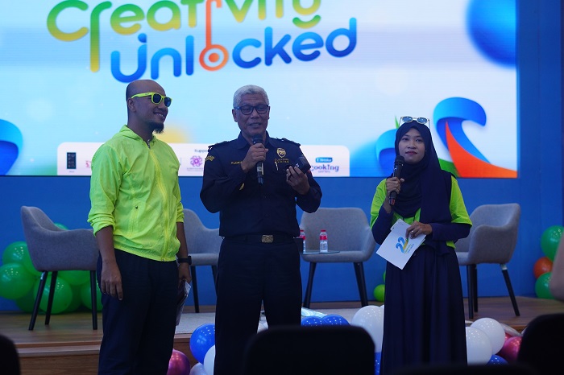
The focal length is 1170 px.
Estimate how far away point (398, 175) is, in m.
5.66
